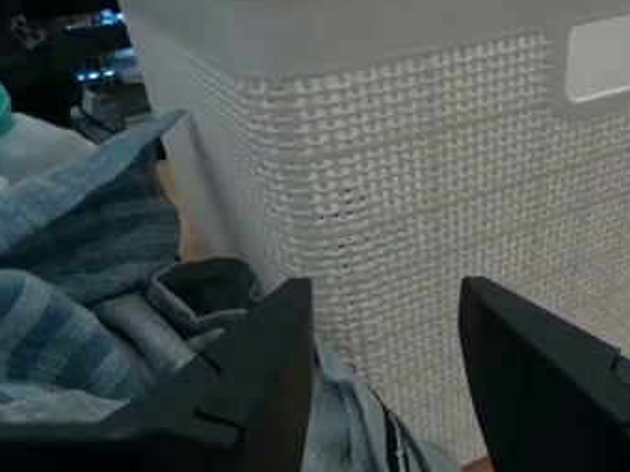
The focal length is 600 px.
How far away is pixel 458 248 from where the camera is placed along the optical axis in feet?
0.704

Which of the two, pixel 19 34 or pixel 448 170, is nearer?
pixel 448 170

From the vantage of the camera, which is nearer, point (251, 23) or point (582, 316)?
point (251, 23)

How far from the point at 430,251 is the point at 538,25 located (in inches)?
3.25

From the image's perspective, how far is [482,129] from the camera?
196 mm

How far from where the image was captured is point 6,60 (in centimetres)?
62.1

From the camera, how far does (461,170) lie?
20.0 centimetres

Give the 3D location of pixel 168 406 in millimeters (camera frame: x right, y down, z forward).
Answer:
(-15, 17, 63)

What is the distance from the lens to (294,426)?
87mm

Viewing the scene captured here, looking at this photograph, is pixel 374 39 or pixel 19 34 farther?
pixel 19 34

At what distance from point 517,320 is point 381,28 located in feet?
0.356

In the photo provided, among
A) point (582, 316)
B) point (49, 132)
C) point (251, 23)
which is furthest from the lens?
point (49, 132)

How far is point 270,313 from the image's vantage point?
3.50 inches

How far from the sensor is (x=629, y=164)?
0.757 feet

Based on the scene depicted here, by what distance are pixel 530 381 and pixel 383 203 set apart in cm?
12.1

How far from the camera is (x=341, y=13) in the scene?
16.0 centimetres

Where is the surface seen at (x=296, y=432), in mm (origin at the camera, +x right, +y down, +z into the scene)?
(-3, 28, 89)

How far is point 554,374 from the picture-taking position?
7.0 centimetres

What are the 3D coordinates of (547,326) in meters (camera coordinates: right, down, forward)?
(0.032, 0.012, 0.082)

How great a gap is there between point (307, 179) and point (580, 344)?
0.116 meters

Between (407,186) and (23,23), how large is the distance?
23.09 inches

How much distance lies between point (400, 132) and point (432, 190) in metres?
0.025

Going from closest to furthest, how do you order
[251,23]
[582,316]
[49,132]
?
[251,23] < [582,316] < [49,132]
